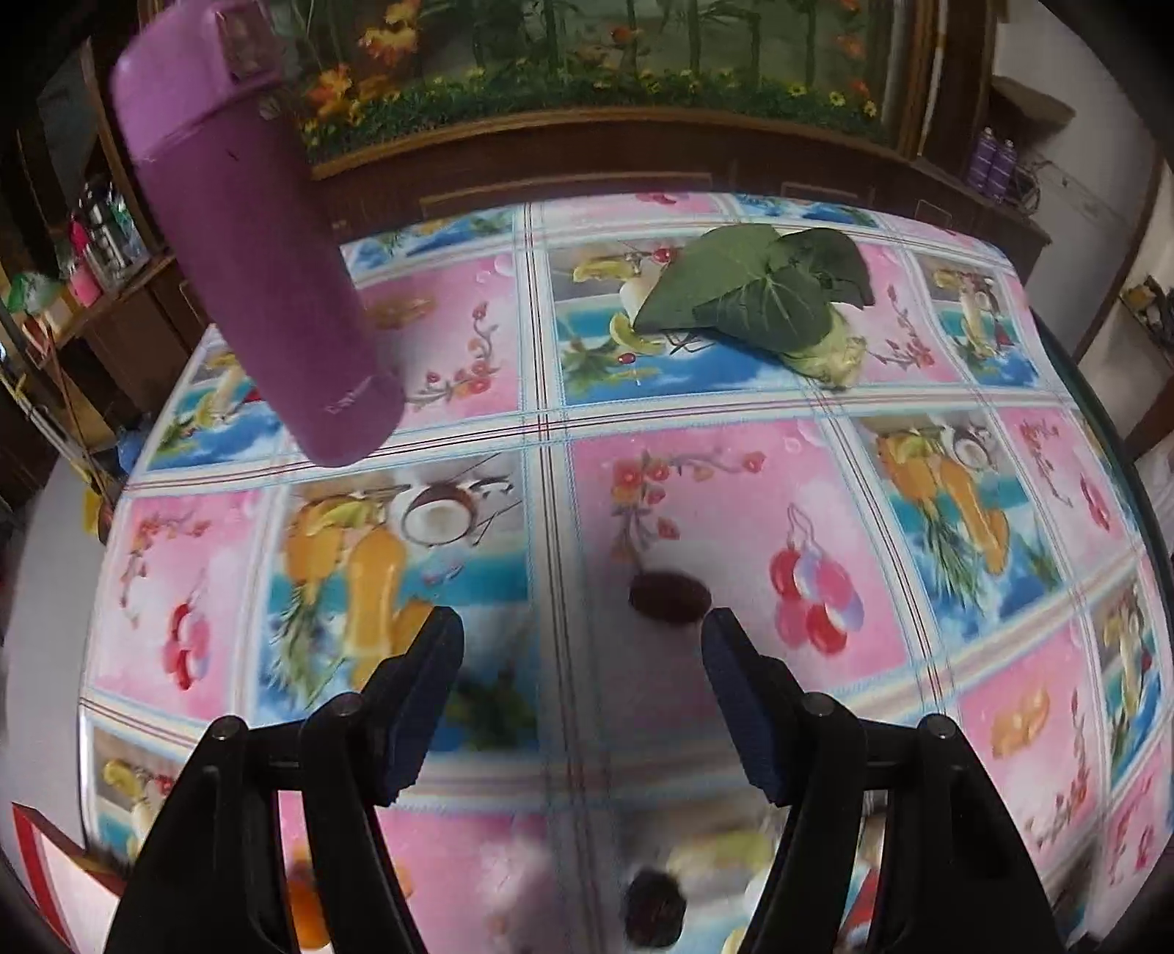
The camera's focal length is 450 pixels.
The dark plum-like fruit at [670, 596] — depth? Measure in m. 0.16 m from the camera.
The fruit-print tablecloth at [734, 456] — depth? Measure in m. 0.19 m from the camera.
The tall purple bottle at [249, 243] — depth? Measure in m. 0.10 m from the camera.
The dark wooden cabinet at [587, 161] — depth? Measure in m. 0.78 m from the camera.
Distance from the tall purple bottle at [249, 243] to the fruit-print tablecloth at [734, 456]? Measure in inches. roughly 8 in
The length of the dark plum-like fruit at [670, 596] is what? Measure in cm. It's 3 cm long.
